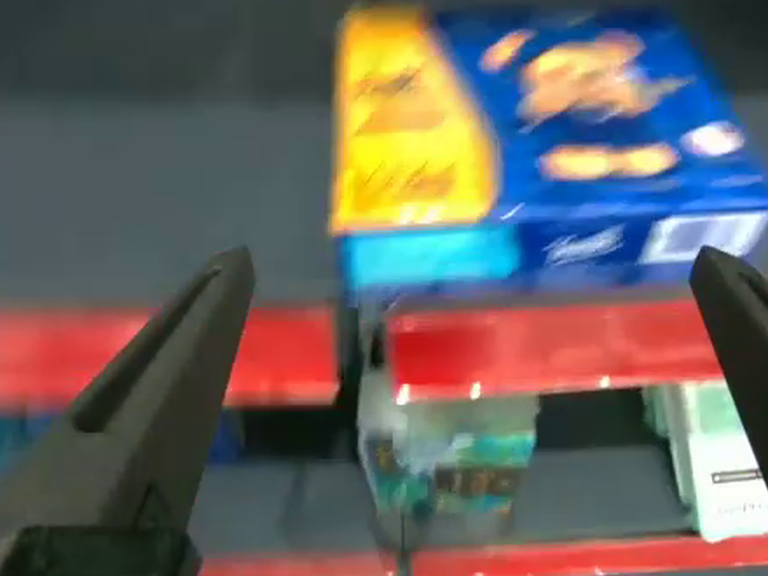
From this photo, how wide is the blue-and-yellow tissue pack?
0.154 meters
please estimate depth for the blue-and-yellow tissue pack
0.213 meters
